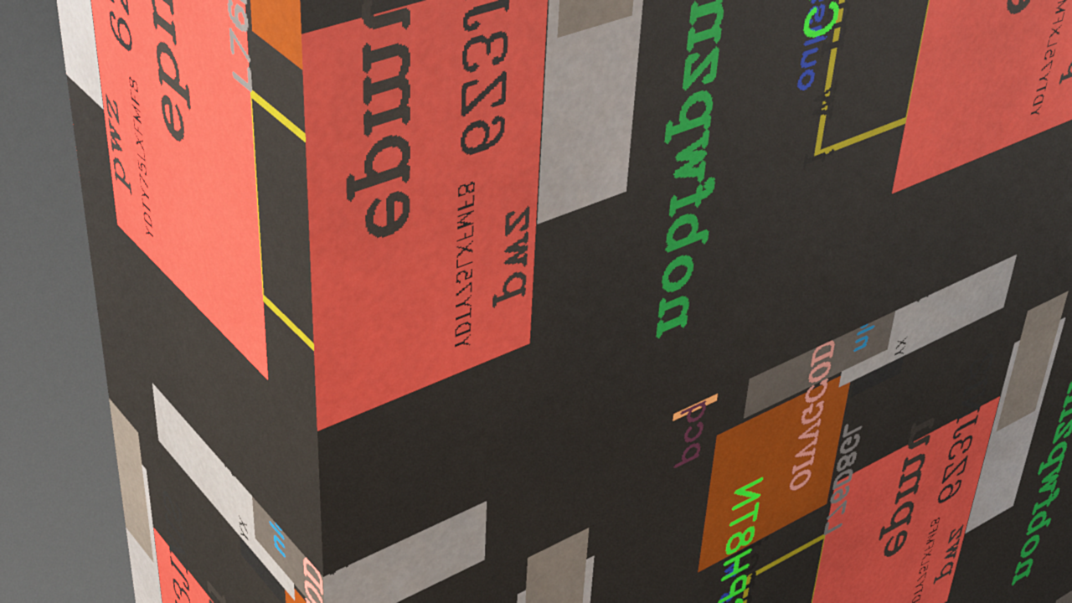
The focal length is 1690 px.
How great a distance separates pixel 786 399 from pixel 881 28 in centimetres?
5.0

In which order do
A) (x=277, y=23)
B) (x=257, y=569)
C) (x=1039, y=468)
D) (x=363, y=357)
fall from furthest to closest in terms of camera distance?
(x=1039, y=468), (x=257, y=569), (x=363, y=357), (x=277, y=23)

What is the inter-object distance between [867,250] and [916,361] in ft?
0.090

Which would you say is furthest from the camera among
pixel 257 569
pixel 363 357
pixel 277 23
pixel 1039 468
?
pixel 1039 468

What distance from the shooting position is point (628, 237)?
176mm

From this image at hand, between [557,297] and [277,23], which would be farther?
[557,297]

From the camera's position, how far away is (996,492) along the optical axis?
26.2 cm

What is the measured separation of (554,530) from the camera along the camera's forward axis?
194mm

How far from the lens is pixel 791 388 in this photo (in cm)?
21.0

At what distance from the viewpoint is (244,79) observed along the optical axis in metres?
0.149

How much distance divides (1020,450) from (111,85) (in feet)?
0.499

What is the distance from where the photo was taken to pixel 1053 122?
0.217 metres

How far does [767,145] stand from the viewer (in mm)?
183

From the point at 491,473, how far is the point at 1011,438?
0.350 ft

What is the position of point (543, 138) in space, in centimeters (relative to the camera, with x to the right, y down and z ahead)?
(0.1, -1.6, 16.1)

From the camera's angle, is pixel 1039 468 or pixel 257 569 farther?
pixel 1039 468

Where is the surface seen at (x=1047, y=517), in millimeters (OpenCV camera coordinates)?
(84, 36, 279)

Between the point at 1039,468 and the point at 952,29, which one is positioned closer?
the point at 952,29

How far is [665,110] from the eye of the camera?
0.557 feet

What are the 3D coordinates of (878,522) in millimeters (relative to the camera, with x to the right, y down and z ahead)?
(49, 32, 242)

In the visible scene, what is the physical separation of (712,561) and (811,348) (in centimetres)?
3.2

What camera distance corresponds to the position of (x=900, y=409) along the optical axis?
0.230m

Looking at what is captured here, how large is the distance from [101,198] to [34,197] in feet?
0.971
